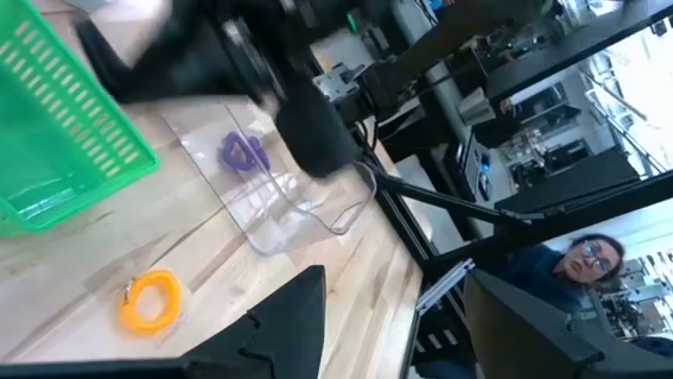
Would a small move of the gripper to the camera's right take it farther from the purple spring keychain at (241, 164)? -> yes
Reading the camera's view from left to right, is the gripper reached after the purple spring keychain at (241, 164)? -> yes
